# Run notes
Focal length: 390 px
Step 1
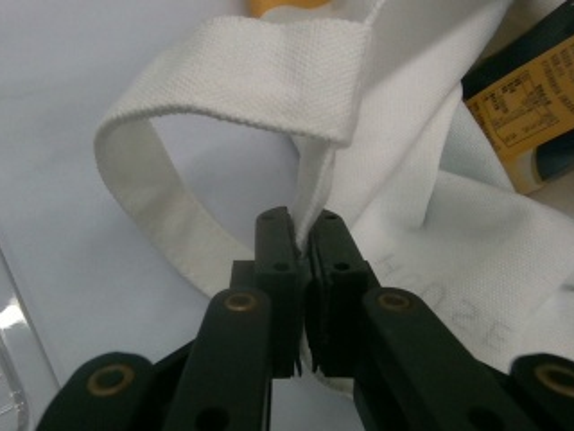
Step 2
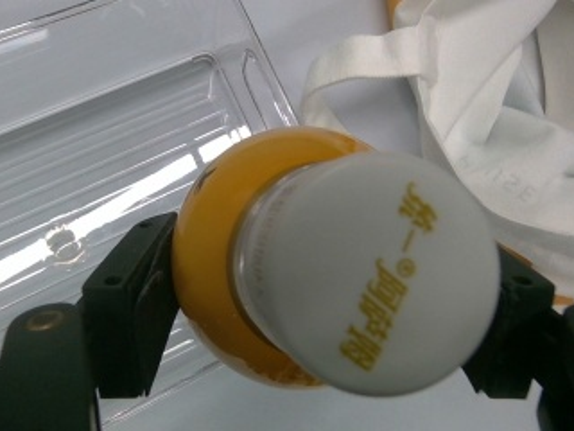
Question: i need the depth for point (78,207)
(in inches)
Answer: 8.5 inches.

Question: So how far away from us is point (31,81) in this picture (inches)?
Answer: 8.4 inches.

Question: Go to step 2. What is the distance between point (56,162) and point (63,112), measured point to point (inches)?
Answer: 1.2 inches.

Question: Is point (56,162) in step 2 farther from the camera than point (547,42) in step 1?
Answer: Yes.

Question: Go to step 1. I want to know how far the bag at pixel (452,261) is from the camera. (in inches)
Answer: 5.3 inches.

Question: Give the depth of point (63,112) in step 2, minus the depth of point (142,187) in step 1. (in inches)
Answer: 4.5 inches.

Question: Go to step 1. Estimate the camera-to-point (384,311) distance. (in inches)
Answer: 2.8 inches.

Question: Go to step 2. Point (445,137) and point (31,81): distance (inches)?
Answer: 9.5 inches.

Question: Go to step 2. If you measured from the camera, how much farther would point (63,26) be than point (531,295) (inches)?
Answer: 5.8 inches.

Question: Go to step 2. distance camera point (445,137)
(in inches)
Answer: 8.9 inches.

